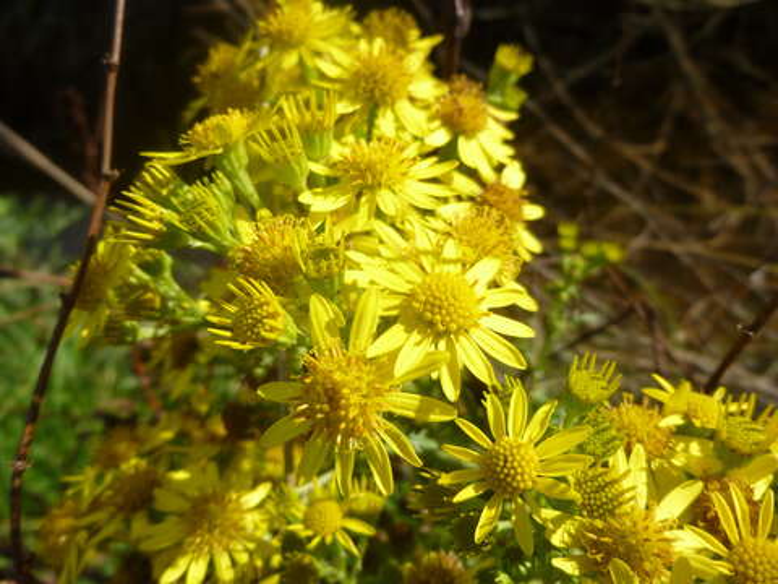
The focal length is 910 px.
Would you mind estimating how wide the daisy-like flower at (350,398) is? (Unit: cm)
1.9 centimeters
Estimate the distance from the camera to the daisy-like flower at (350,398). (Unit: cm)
8.5 centimeters
